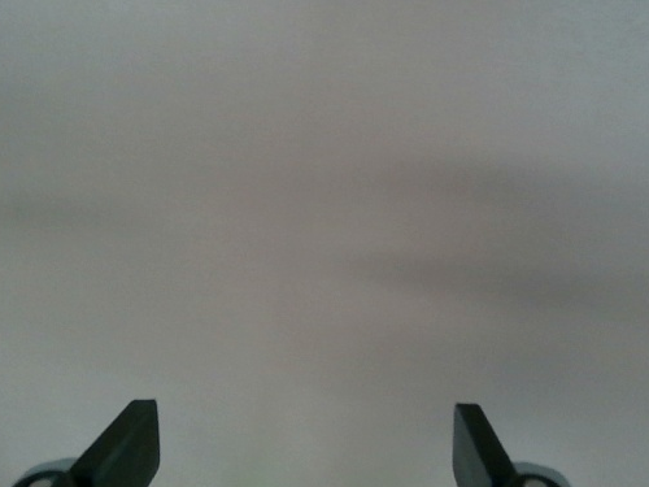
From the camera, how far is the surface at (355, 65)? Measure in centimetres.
44.9 cm
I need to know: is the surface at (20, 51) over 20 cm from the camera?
Yep
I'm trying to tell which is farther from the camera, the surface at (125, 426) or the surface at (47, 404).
The surface at (47, 404)
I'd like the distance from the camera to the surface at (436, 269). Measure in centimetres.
52.3 cm
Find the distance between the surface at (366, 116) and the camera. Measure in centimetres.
46.6 cm
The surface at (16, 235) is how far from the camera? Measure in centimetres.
51.7 cm
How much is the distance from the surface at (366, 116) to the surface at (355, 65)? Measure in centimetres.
4.7 cm
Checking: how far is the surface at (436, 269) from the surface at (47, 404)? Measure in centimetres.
47.3 cm
